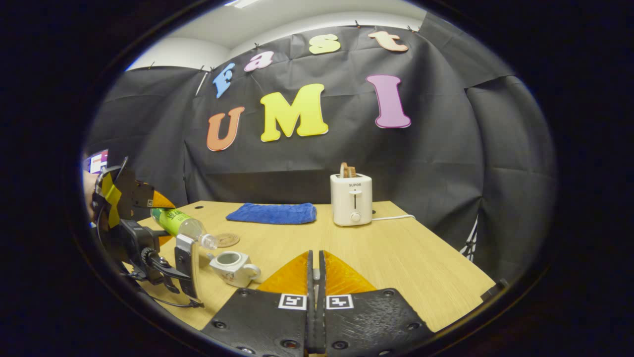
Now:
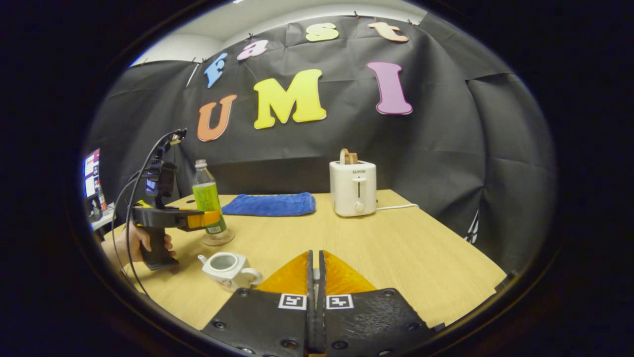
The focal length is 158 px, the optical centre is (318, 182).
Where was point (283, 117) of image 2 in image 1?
[288, 131]
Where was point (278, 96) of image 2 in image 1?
[283, 111]
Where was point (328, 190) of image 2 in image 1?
[328, 201]
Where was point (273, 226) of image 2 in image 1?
[275, 233]
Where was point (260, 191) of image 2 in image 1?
[266, 201]
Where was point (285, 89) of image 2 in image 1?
[290, 103]
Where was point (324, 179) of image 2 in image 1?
[326, 191]
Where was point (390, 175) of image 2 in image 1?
[389, 187]
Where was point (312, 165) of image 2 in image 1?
[315, 177]
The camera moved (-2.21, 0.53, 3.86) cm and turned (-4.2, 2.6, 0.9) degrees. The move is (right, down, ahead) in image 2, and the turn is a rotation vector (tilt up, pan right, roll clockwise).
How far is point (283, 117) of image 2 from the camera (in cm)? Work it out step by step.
Same point in image 1: (288, 131)
Lens distortion: too large to triangulate
Depth by eye ≈ 66.0 cm
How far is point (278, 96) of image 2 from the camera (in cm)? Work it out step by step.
Same point in image 1: (283, 111)
Lens distortion: too large to triangulate
Depth by eye ≈ 64.4 cm
